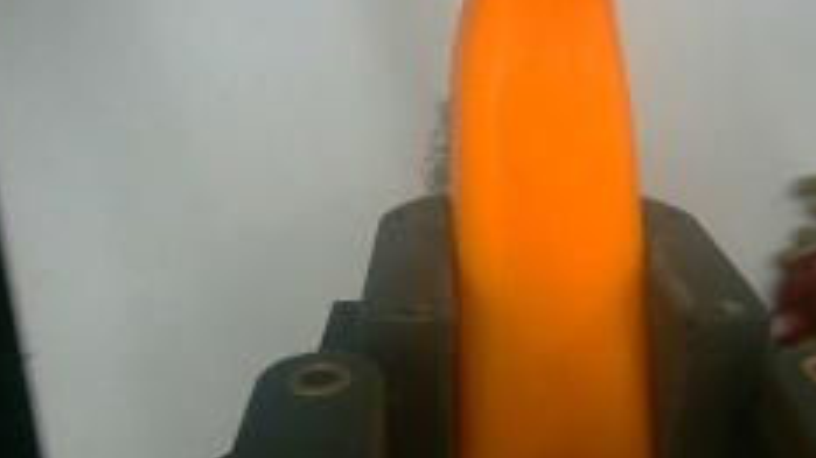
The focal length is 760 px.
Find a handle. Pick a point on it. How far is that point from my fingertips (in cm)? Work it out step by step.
Where the fingertips would meet: pixel (535, 313), depth ≈ 11.2 cm
Handle: pixel (548, 284), depth ≈ 8.2 cm
Forward = object depth - fingertip depth = 8.2 - 11.2 = -3.0 cm
Right of the fingertips ≈ -0.1 cm
Down from the fingertips ≈ -0.5 cm
Total distance = √(forward² + right² + down²) = √((-3.0)² + (-0.1)² + (-0.5)²) = 3.0 cm
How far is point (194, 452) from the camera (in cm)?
17.1
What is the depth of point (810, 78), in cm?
17.7
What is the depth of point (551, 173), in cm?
8.2
